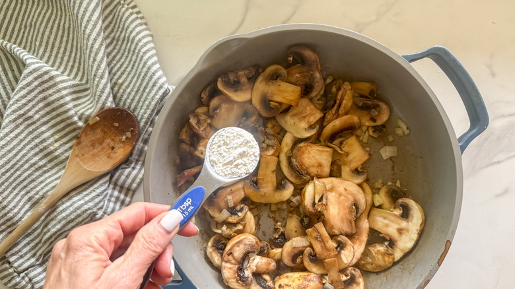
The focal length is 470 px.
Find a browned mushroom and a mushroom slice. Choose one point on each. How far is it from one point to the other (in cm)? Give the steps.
Browned mushroom: at (305, 71), depth ≈ 41.6 cm
Mushroom slice: at (362, 226), depth ≈ 41.5 cm
Difference across the image ≈ 14.6 cm
Depth difference = 41.6 − 41.5 = 0.1 cm
Straight-line distance = √(difference across the image² + depth difference²) = √(14.6² + 0.1²) = 14.6 cm
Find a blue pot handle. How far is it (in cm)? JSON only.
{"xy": [461, 88], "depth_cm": 38.4}
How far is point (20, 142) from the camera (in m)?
0.405
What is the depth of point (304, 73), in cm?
41.8
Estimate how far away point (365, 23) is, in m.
0.452
